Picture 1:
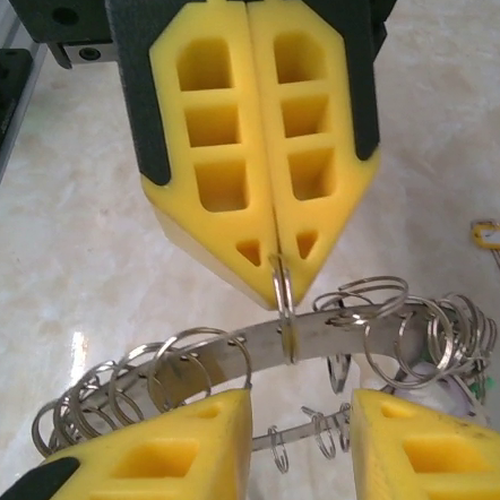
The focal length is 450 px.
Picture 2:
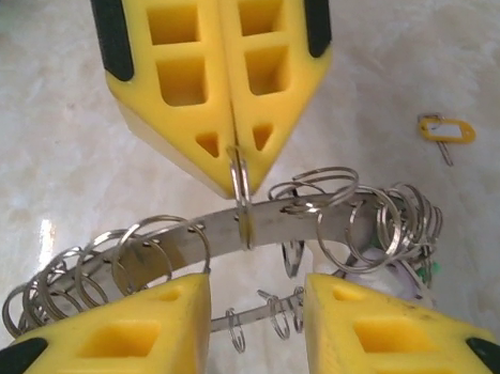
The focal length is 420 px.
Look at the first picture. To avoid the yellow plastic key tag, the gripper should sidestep left.
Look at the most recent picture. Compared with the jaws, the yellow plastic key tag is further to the right in the image.
